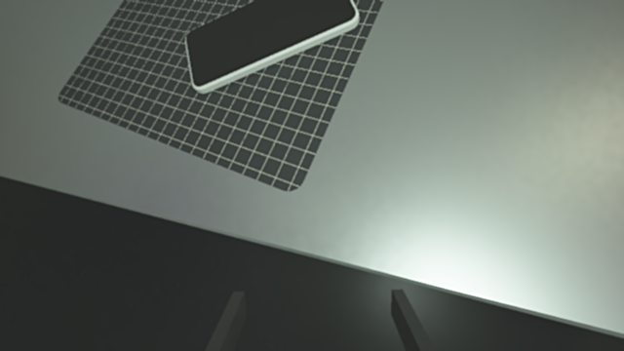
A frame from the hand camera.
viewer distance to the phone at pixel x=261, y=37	22.4 centimetres
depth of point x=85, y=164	23.8 centimetres
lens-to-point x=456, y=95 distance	17.9 centimetres
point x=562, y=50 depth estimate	17.2 centimetres
